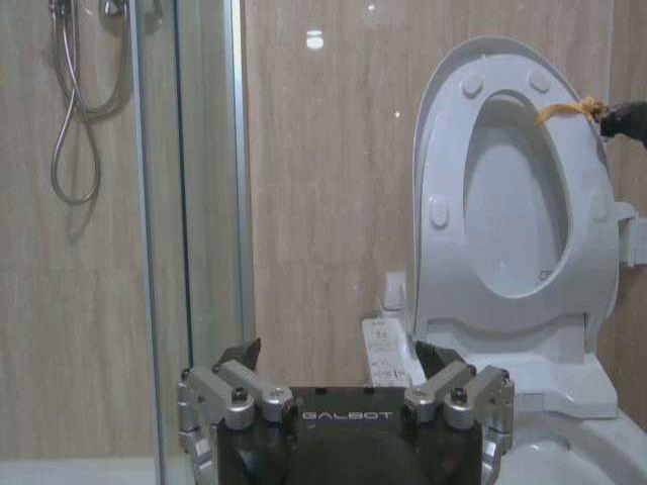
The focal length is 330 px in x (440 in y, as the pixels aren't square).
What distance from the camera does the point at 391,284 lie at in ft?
2.736

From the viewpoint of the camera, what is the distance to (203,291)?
2.299 feet

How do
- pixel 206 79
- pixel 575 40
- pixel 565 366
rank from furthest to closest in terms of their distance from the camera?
pixel 575 40, pixel 206 79, pixel 565 366

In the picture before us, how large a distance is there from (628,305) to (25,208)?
1737 millimetres

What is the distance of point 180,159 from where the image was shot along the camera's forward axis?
564 mm

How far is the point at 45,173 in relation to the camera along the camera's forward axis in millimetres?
949

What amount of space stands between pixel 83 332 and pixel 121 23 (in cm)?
67.8

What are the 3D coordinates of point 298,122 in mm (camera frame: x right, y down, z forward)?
(-81, -282, 970)

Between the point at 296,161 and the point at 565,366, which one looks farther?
the point at 296,161

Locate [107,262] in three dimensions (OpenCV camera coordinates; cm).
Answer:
(-64.0, 2.7, 95.9)

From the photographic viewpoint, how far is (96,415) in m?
0.969

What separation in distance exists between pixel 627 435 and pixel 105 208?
4.113 ft

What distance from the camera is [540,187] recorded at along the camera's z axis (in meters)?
0.688

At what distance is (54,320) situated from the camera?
96.4 cm

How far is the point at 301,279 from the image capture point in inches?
38.43

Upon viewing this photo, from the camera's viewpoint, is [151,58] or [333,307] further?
[333,307]

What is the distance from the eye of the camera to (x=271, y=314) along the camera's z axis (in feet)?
3.192

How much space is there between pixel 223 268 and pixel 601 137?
2.790 ft

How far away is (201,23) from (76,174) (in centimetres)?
51.3

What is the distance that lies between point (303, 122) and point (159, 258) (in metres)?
0.573

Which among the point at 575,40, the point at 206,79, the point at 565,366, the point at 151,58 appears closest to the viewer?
the point at 151,58

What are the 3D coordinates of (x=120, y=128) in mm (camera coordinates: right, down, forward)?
(-592, -262, 942)
